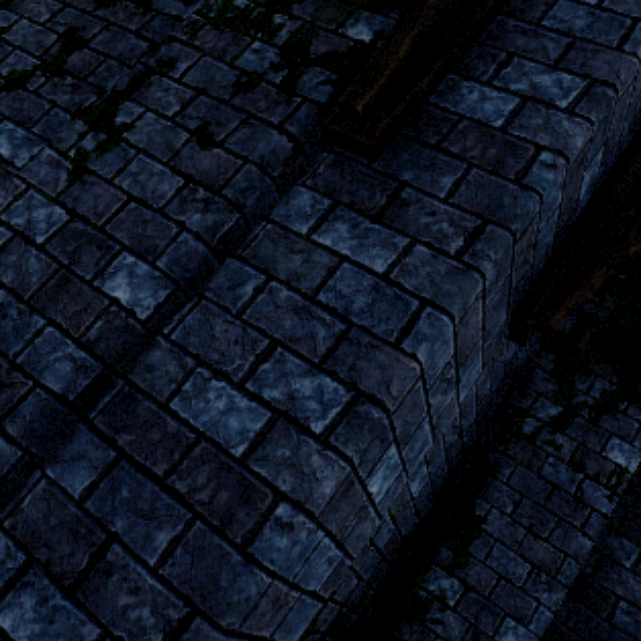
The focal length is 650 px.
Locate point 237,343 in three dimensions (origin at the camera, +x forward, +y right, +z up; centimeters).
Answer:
(215, -26, -8)

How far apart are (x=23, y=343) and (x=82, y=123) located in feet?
3.43

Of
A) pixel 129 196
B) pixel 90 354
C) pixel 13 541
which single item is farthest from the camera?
pixel 129 196

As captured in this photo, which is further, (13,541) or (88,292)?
(88,292)

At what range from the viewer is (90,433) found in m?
2.11

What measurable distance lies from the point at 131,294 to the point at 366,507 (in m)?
1.11

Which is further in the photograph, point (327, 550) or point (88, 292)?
point (88, 292)

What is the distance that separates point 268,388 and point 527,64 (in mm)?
1605

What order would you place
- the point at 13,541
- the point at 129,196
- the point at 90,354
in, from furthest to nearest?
the point at 129,196 > the point at 90,354 > the point at 13,541

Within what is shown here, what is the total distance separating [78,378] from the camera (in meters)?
2.25

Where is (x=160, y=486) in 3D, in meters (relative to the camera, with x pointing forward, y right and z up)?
(1.97, -0.47, -0.50)

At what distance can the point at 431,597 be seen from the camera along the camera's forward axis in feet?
14.4

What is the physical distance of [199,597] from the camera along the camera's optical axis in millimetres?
1790

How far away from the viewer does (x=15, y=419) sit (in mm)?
2195

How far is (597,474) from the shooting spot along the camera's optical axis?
4538mm

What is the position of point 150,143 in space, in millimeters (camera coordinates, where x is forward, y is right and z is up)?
(2701, -678, 711)

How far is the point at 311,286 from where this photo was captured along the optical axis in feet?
7.22

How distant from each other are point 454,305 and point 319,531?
2.67 feet

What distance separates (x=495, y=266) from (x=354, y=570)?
239 cm

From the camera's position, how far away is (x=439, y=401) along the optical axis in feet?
7.86

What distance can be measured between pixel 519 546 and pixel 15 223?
3684 mm

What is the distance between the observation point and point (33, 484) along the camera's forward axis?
207 centimetres
